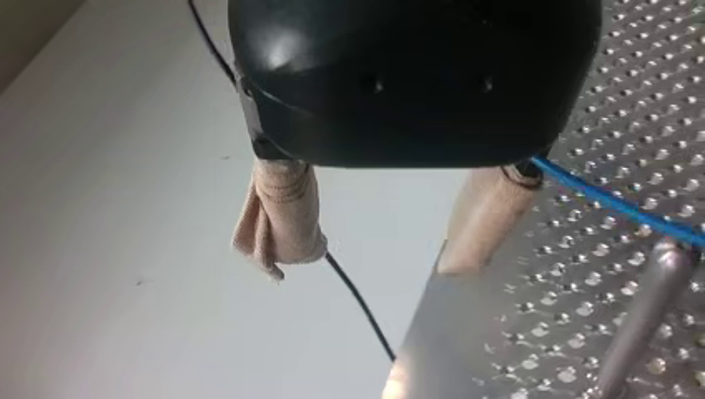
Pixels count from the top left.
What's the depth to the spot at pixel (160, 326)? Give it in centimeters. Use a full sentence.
Looking through the camera, the spot at pixel (160, 326) is about 118.6 cm away.
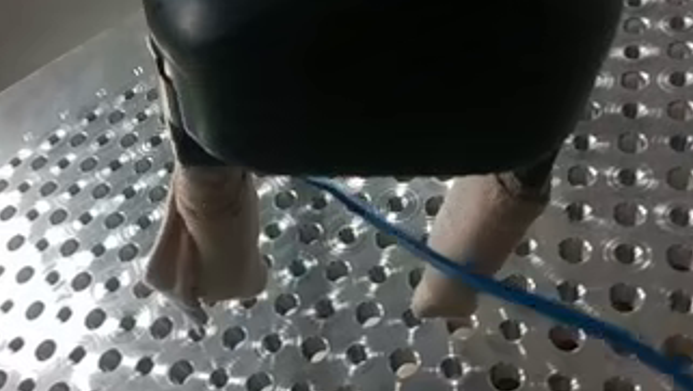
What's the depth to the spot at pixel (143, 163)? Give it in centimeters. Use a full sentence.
Looking through the camera, the spot at pixel (143, 163) is about 27.4 cm away.
